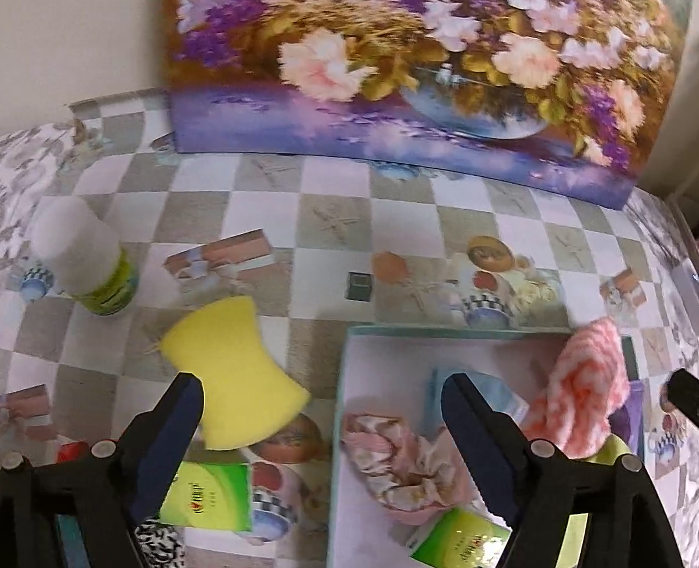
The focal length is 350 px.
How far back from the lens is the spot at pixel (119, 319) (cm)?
24.4

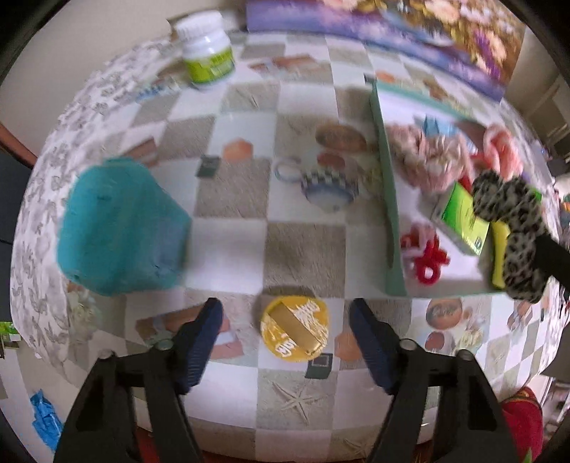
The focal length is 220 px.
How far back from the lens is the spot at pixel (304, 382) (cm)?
15.4

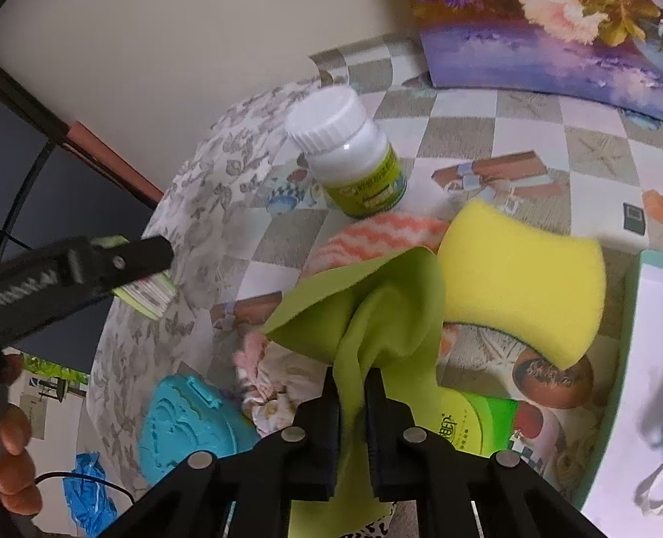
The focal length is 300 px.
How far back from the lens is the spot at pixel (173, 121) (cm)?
73.4

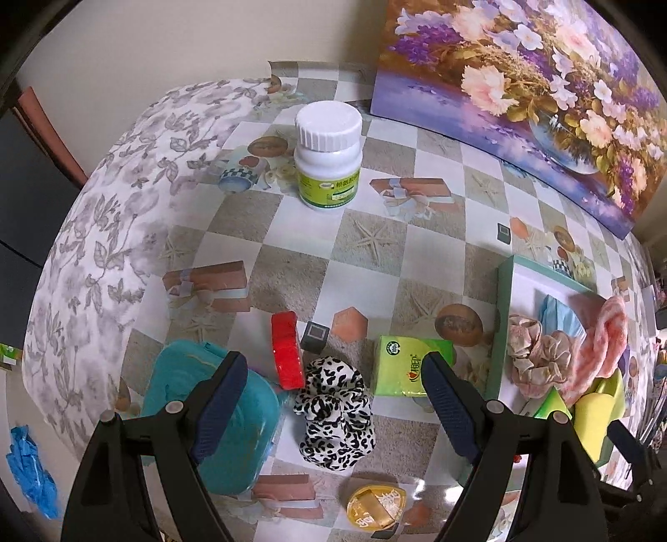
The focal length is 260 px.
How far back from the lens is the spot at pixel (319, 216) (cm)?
25.0

